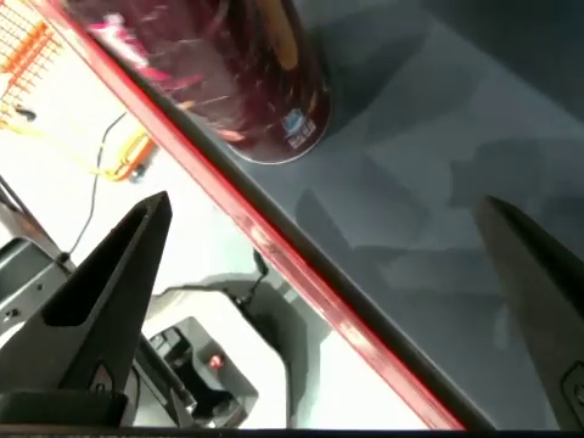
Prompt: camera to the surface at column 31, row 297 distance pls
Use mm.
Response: Maybe 380 mm.

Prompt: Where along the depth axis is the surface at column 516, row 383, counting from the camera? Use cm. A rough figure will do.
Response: That's 19 cm.

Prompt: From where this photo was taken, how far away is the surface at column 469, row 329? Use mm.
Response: Its depth is about 200 mm.

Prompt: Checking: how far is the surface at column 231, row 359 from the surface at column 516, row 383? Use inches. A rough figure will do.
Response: I'd say 34 in.

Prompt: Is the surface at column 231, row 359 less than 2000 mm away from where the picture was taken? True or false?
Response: true

